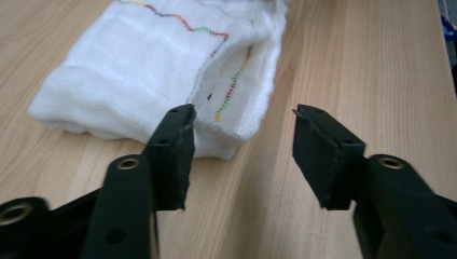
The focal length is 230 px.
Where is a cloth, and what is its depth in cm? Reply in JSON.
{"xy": [165, 54], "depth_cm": 15.9}
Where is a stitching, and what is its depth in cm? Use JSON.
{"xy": [202, 29], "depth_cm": 17.4}
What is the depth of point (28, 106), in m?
0.17
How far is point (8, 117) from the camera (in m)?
0.17
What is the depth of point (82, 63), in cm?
14.7
